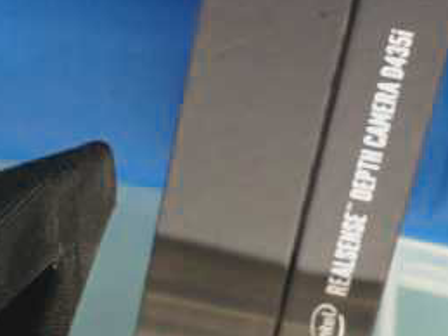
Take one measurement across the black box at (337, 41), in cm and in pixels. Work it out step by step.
Physical span ≈ 5.1 cm
Opposite edges: (201, 10), (445, 67)
Span in pixels = √((445 - 201)² + (67 - 10)²) = 251 px
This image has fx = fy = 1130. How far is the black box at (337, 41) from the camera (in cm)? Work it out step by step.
Depth = focal length · physical span / span in pixels = 1130 · 5.1 / 251 = 23.0 cm
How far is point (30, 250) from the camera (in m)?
0.130
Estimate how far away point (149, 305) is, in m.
0.250
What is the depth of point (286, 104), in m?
0.235
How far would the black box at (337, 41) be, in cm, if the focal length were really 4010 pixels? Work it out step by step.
Depth = focal length · physical span / span in pixels = 4010 · 5.1 / 251 = 81.5 cm
